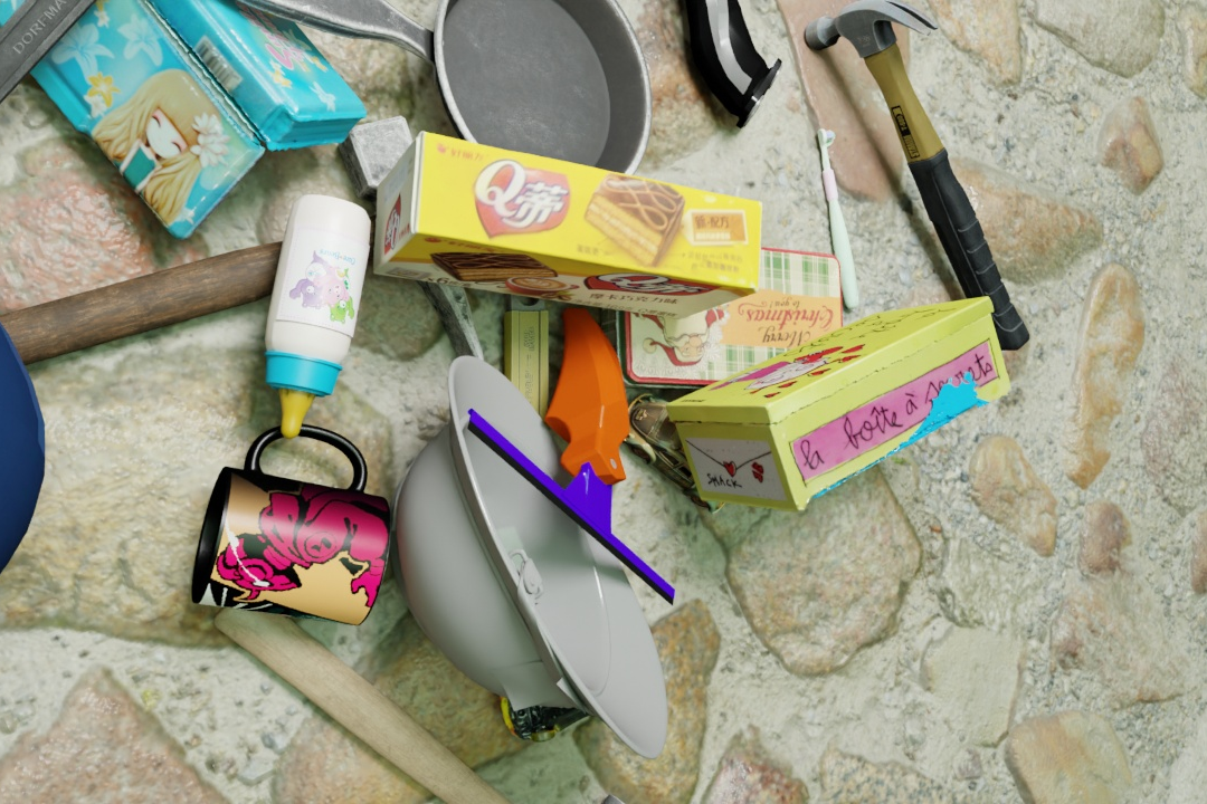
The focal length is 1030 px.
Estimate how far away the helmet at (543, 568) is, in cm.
64.3
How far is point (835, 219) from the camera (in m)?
0.87
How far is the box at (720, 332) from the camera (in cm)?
79.8
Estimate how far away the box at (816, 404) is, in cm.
73.8
